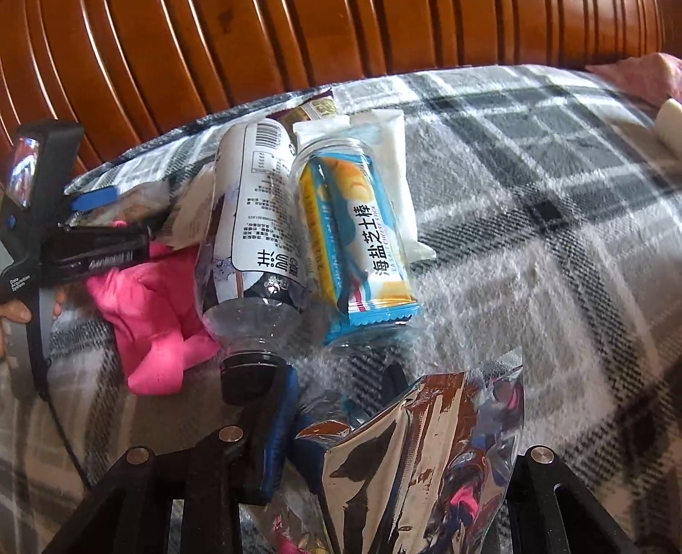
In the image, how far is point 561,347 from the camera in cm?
13.0

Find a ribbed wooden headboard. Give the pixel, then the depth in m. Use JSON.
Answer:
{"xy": [298, 38], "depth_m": 0.315}

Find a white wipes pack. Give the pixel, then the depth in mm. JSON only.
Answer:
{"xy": [396, 170], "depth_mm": 189}

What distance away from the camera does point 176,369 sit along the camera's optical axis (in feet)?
0.480

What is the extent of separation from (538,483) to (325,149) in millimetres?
157

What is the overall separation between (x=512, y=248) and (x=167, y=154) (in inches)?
15.86

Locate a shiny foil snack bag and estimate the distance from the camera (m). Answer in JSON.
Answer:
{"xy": [426, 460], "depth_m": 0.058}

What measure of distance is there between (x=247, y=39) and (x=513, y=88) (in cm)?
33.7

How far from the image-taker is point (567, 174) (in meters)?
0.195

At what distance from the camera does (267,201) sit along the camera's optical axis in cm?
15.4

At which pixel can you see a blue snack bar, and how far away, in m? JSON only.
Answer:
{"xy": [358, 252], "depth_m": 0.127}

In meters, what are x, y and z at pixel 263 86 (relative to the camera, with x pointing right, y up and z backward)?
(-0.105, 0.269, -0.356)

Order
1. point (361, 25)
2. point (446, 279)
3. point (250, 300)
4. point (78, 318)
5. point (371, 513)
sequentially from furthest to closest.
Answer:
point (361, 25)
point (78, 318)
point (446, 279)
point (250, 300)
point (371, 513)

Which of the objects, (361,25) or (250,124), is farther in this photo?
(361,25)

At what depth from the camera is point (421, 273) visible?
0.171m

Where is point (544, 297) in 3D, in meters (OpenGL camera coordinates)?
(0.110, -0.006, -0.147)

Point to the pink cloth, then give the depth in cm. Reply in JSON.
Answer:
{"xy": [149, 310], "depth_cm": 17.4}

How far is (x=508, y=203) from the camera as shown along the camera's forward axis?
0.188 m

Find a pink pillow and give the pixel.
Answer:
(640, 76)

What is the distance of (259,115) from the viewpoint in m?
0.351

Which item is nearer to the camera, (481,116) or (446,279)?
(446,279)

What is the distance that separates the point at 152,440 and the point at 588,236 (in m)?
0.291

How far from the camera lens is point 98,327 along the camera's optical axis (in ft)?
0.625
